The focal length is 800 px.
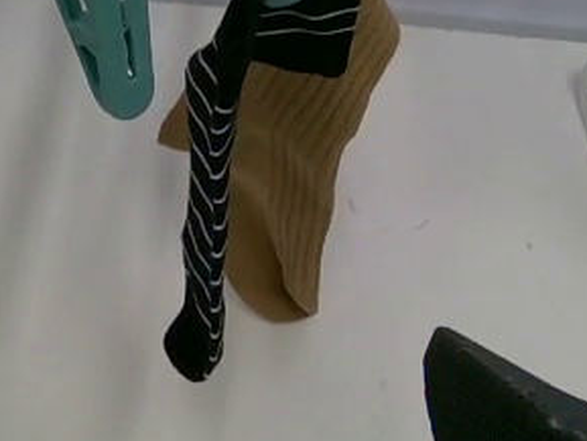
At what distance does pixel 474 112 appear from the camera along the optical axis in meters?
0.58

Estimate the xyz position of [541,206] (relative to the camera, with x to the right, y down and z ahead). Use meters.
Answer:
(0.159, -0.009, 0.538)

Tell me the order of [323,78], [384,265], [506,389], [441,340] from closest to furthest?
[506,389], [441,340], [323,78], [384,265]

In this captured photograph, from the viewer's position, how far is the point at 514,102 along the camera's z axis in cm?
59.3

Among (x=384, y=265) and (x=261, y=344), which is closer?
(x=261, y=344)

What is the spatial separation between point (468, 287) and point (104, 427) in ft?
0.76

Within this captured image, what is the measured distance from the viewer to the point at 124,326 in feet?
1.45

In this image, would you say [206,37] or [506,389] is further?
[206,37]

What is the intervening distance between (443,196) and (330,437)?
0.613 feet

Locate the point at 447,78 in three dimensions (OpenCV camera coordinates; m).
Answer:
(0.110, -0.103, 0.598)

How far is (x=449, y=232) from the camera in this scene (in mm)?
515

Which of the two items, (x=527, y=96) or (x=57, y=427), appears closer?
(x=57, y=427)

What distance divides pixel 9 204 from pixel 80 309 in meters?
0.09

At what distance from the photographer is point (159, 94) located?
1.808 feet

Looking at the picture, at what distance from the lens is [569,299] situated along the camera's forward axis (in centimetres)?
49.8

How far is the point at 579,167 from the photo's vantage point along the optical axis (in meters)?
0.56

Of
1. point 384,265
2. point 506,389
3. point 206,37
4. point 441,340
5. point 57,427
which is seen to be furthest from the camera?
point 206,37

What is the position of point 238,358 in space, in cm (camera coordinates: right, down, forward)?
(-3.1, 7.7, 44.2)

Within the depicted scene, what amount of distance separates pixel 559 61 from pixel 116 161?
34.1 centimetres

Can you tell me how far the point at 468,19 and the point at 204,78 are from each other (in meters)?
0.48

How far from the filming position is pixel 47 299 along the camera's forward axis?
0.45m

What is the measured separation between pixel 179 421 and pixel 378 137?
245mm

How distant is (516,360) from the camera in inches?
18.43
